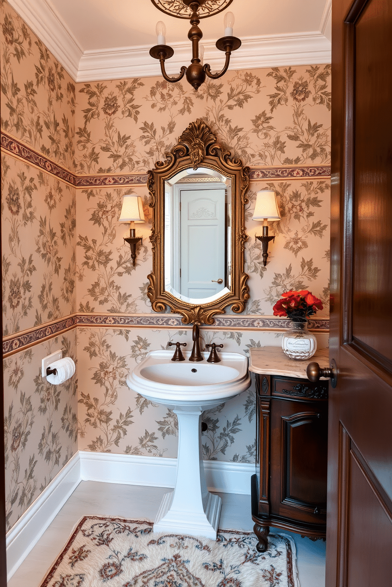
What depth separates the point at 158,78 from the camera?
2.31 metres

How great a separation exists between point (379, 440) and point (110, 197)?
2.12 m

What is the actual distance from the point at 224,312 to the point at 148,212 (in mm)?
778

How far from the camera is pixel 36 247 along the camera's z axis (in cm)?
197

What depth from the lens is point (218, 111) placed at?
228 centimetres

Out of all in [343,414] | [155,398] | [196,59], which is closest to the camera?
[343,414]

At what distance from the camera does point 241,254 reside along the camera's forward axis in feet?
7.47

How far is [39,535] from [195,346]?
4.15ft

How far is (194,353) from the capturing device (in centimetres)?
223

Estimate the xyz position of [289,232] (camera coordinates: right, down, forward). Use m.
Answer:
(0.55, -0.36, 2.27)

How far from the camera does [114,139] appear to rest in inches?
94.0

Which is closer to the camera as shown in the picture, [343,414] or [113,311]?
[343,414]

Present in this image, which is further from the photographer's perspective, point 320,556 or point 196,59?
point 320,556

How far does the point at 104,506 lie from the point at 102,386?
69 cm

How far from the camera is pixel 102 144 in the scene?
2.40 metres

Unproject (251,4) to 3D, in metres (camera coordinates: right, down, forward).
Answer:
(0.27, -1.42, 1.88)

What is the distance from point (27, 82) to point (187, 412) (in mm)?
1817

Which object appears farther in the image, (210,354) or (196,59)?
(210,354)

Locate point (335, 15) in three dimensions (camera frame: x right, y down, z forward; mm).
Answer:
(372, -742, 1020)

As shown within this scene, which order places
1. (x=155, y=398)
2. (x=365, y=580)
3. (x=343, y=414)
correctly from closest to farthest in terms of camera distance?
1. (x=365, y=580)
2. (x=343, y=414)
3. (x=155, y=398)

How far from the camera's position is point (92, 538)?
194 centimetres

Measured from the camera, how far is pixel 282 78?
2221 mm

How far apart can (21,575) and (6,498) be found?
360 millimetres
